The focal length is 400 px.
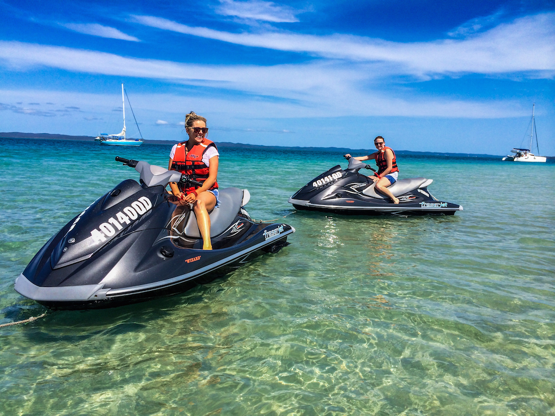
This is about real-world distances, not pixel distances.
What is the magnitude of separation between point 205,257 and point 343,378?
1.86 metres

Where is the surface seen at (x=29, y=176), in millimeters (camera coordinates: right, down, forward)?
(-8587, -1098, 13750)

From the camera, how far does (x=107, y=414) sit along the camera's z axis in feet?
7.66

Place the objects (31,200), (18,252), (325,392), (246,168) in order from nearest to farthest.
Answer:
(325,392)
(18,252)
(31,200)
(246,168)

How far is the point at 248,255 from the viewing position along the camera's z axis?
4992 millimetres

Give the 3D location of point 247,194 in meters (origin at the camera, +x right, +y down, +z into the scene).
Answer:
(-0.42, -0.19, 5.48)

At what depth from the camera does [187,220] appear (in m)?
4.36

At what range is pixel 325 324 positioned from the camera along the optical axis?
3.48 meters

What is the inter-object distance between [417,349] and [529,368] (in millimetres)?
781

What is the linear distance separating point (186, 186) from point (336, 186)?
4504mm

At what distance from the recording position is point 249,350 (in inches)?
120

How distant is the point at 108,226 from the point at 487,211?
383 inches

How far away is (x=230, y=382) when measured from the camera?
2.66m

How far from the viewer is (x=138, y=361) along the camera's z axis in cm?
287

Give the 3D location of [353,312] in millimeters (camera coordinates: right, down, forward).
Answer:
(710, 985, 3729)

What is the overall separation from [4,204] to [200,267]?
21.5ft

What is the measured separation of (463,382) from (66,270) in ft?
10.0

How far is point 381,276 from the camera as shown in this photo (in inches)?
188

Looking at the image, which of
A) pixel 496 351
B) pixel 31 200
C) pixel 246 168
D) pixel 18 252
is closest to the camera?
pixel 496 351

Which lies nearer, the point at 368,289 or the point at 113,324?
the point at 113,324

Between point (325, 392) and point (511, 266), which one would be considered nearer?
point (325, 392)

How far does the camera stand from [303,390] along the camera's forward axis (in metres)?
2.62

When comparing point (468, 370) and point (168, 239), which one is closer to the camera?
point (468, 370)
